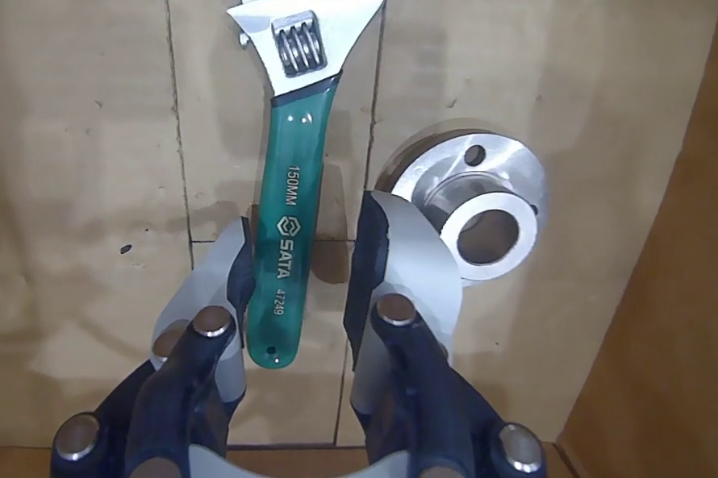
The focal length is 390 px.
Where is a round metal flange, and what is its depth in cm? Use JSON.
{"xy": [478, 186], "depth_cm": 11.7}
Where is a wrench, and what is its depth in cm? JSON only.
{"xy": [302, 32], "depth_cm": 10.7}
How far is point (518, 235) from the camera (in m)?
0.121
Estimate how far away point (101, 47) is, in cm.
11.2
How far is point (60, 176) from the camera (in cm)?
12.6
